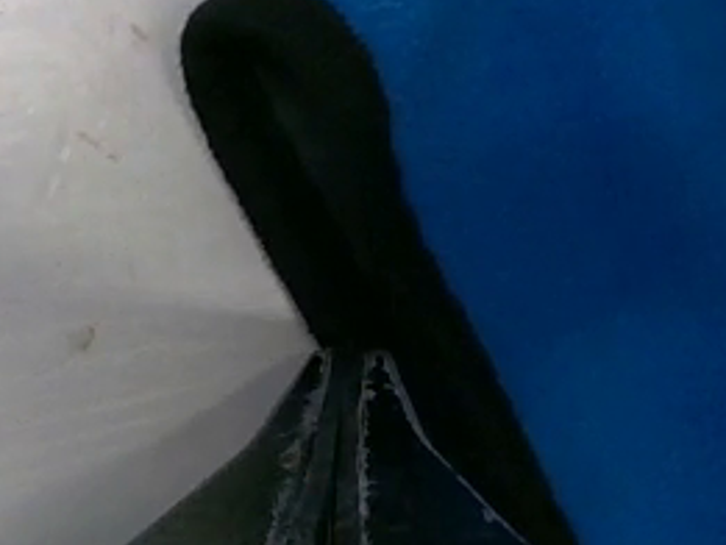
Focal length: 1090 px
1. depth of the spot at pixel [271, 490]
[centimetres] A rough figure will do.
10 centimetres.
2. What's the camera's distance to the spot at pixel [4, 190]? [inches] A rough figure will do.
5 inches.
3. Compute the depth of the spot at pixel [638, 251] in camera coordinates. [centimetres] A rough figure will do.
16 centimetres.
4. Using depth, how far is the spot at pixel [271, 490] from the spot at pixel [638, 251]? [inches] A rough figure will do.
3 inches.
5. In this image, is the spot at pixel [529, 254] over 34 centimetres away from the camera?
Nope.
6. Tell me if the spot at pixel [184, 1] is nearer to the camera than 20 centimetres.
Yep.
